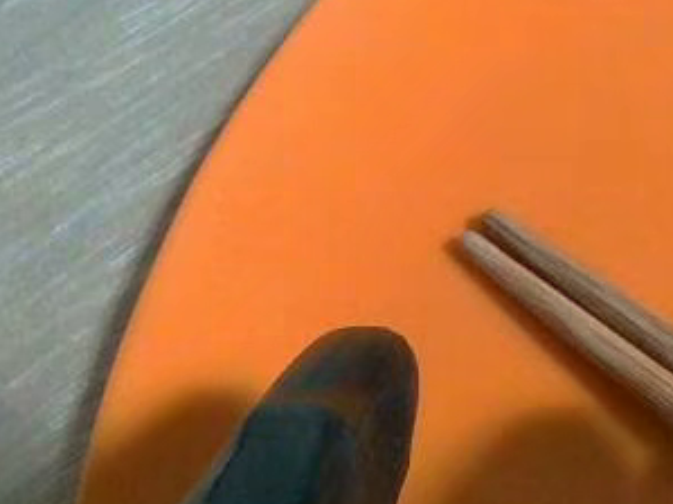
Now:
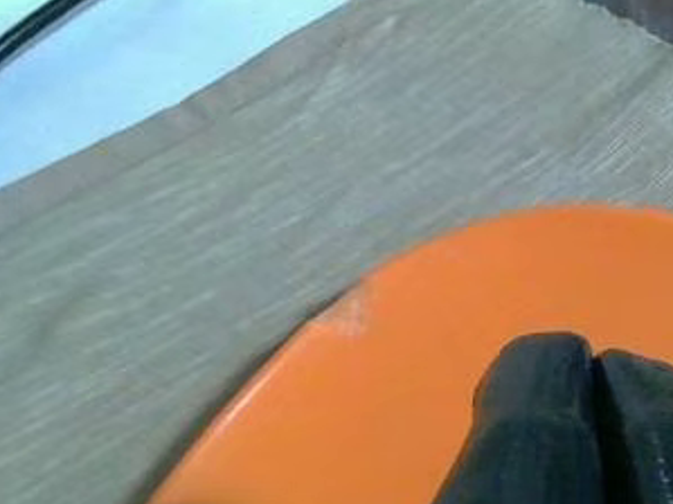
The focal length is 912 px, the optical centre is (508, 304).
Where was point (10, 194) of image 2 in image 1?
out of view
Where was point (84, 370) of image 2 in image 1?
out of view
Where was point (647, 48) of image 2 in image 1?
out of view
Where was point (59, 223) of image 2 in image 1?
out of view
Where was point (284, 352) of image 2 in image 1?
out of view
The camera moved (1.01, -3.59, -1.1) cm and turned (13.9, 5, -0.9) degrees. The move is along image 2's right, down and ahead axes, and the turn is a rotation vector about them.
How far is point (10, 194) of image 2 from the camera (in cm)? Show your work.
In image 1: out of view, so can't triangulate
Estimated depth ≈ 25.3 cm
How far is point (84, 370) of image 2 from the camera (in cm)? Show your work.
In image 1: out of view, so can't triangulate
Estimated depth ≈ 20.7 cm
